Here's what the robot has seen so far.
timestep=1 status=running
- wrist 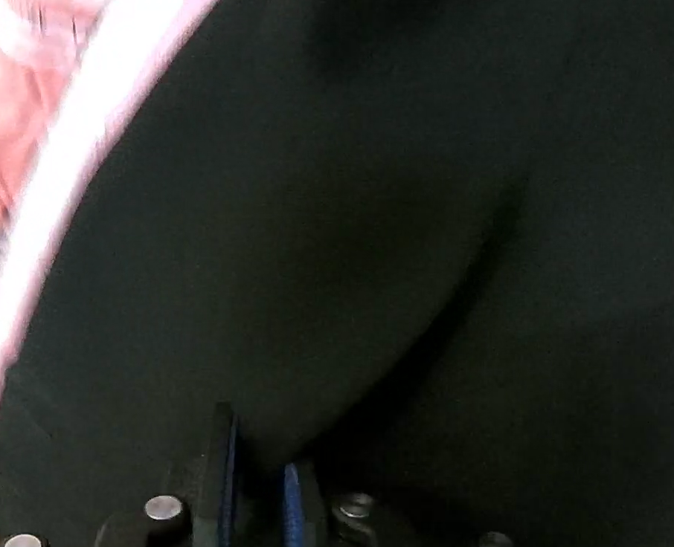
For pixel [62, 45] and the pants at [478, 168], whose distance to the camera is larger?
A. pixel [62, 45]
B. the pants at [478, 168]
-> A
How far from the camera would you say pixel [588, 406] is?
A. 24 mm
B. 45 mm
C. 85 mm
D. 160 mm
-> C
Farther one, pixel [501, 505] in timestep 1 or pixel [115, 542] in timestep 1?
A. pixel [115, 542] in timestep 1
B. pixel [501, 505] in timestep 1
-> B
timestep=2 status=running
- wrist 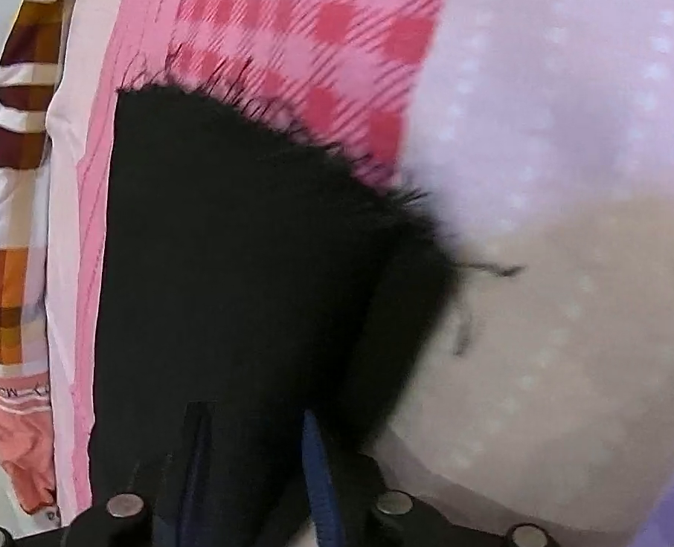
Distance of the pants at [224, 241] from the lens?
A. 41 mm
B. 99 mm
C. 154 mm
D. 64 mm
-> C
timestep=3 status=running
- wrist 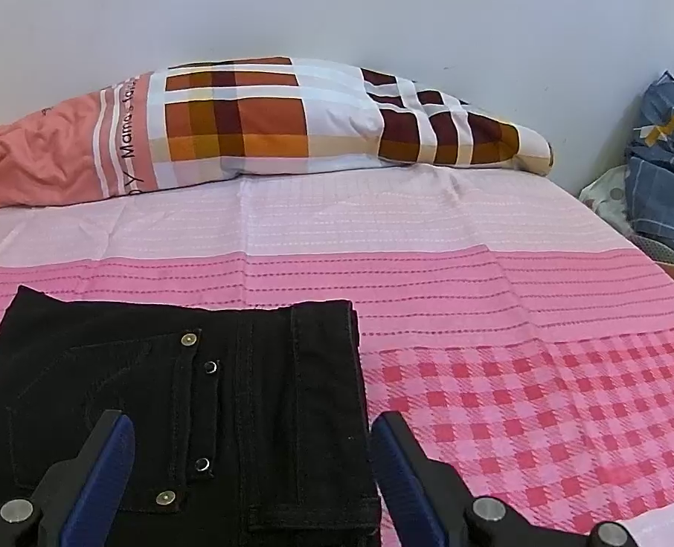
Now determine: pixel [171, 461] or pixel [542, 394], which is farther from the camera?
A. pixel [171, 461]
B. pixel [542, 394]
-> B
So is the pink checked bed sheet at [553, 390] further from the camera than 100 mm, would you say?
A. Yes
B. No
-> A
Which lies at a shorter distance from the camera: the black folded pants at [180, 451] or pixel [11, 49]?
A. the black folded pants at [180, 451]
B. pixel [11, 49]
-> A
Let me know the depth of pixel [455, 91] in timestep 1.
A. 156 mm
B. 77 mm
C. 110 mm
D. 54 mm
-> C
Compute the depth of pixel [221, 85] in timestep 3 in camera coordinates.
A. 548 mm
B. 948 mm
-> A
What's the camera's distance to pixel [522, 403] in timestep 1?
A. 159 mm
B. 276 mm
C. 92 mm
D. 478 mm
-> C
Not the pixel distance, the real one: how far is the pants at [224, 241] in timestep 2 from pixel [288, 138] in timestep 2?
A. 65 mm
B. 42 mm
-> B
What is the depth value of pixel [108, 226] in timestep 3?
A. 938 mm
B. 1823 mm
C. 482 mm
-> C
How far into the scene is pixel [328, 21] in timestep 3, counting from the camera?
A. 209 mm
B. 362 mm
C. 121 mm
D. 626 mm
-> D
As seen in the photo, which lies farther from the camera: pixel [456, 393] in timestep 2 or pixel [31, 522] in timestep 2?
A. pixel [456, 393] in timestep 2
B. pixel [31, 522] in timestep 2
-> B
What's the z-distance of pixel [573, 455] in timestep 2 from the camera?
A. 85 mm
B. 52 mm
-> A
